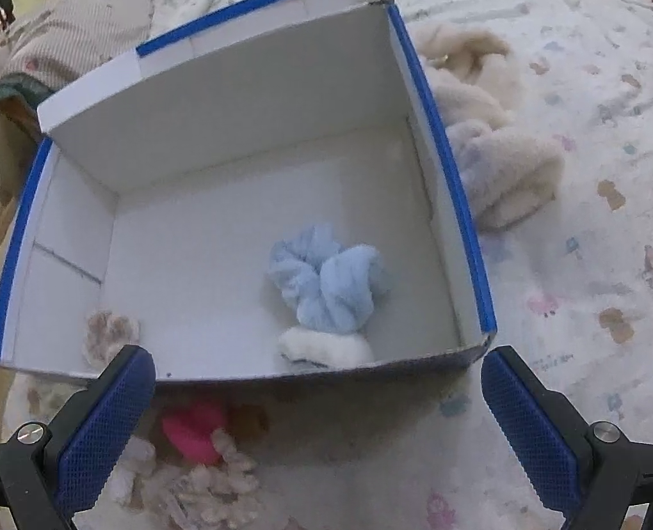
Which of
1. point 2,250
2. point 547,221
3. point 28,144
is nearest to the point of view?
point 547,221

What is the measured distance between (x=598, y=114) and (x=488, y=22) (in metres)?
0.274

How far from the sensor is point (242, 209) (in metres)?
0.340

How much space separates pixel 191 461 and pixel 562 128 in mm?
410

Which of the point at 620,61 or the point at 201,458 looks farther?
the point at 620,61

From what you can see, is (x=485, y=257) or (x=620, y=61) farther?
(x=620, y=61)

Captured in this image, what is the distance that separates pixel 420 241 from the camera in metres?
0.281

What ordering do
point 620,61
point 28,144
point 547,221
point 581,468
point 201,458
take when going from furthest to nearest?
point 28,144, point 620,61, point 547,221, point 201,458, point 581,468

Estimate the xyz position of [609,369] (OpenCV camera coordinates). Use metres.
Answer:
(0.183, 0.071, 0.201)

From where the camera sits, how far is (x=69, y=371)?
0.292 meters

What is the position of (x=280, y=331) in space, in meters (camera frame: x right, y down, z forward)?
(-0.034, 0.049, 0.285)

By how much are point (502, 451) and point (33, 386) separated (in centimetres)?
43.5

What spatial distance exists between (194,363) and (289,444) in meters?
0.102

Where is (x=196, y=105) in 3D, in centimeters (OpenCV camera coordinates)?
(-10.8, -13.2, 29.7)

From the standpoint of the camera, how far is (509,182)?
259 millimetres

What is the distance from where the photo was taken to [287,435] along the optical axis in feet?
0.813

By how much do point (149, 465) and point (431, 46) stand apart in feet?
1.539

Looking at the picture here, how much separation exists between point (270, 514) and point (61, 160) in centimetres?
35.9

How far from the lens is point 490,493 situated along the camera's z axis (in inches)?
7.42

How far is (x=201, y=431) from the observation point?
0.227m

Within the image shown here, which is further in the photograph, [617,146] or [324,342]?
[617,146]

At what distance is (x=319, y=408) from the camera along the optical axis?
253mm

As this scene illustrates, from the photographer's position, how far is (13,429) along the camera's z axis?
29.6 centimetres
